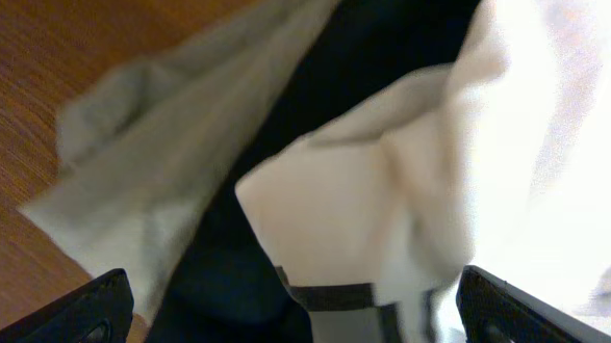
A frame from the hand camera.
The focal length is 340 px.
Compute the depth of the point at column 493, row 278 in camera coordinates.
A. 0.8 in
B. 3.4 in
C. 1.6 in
B.
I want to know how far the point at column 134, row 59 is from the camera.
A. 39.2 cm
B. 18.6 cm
B.
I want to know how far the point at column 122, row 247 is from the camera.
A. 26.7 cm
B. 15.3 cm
B.
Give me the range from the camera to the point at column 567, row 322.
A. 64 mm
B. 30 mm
A.
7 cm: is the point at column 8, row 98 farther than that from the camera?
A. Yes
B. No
A.
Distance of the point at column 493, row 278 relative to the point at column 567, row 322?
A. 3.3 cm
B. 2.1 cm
B.
